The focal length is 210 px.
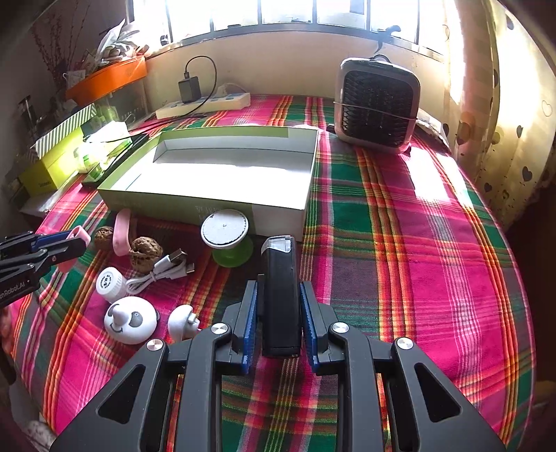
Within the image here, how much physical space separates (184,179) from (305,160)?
14.9 cm

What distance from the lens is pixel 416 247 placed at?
6.47 inches

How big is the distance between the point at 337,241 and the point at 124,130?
488 millimetres

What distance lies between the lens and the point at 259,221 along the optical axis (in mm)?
165

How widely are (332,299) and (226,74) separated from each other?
2.027 ft

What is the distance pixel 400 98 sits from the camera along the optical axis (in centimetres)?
20.5

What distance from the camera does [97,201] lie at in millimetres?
235

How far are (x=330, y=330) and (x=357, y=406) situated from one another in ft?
0.116

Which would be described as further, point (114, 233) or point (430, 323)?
point (114, 233)

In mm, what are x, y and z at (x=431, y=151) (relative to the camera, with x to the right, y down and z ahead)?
(281, -139, 303)

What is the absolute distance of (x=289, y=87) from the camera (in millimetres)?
498

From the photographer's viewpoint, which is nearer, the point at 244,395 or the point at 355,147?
the point at 244,395

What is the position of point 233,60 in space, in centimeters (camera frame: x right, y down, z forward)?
(-12.2, -45.8, 45.1)

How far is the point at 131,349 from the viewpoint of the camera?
4.30 inches

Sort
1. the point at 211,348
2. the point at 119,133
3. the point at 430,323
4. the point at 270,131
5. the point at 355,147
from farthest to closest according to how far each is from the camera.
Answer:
the point at 119,133 → the point at 355,147 → the point at 270,131 → the point at 430,323 → the point at 211,348

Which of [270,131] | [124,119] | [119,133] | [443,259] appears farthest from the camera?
[124,119]

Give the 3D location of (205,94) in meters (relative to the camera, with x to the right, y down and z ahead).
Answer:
(-0.216, -0.395, 0.528)

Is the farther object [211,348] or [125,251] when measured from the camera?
[125,251]

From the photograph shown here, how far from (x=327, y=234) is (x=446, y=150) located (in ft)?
1.214

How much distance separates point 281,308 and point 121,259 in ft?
0.551

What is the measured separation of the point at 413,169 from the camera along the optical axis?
0.253 meters

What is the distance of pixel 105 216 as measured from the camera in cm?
20.8

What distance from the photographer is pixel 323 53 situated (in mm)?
408
